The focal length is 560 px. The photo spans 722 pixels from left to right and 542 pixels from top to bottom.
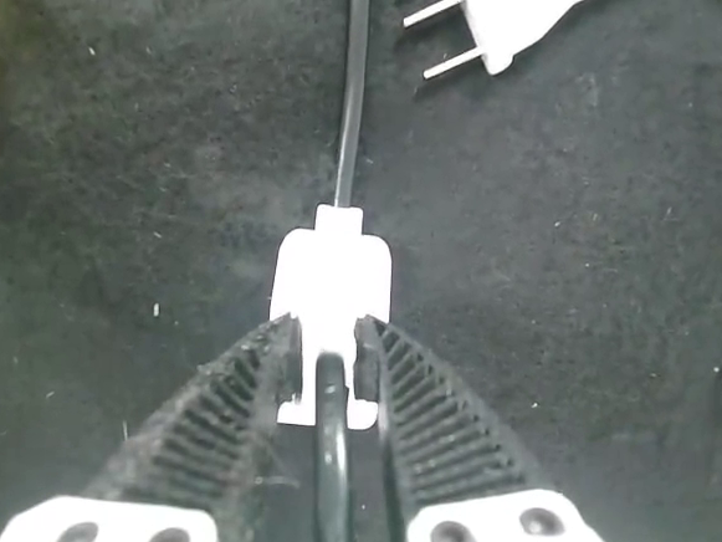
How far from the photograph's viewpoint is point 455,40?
0.369 ft

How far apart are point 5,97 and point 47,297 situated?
46mm

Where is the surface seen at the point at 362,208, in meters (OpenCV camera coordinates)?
(0.000, -0.014, 0.125)

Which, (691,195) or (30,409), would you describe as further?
(30,409)

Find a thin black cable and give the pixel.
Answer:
(354, 85)

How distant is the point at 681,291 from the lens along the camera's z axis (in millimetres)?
132

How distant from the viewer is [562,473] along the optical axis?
151 millimetres

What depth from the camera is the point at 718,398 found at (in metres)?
0.14

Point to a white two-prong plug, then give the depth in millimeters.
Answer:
(526, 3), 110 millimeters

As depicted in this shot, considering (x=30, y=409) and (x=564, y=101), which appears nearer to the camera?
(x=564, y=101)

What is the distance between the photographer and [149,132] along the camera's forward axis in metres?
0.12

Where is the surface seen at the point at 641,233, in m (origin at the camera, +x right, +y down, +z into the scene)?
(0.063, -0.008, 0.127)

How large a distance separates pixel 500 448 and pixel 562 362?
0.06 meters

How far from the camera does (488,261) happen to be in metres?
0.13

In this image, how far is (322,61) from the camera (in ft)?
0.37

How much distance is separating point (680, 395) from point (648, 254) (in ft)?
0.13

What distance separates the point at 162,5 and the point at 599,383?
5.13 inches

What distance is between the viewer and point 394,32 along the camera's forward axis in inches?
4.40
